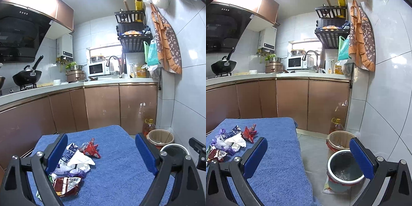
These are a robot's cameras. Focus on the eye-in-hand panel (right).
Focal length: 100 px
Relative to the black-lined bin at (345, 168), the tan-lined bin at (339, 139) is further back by 13 in.
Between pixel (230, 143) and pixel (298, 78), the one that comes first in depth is pixel (230, 143).
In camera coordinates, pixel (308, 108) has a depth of 45 in.
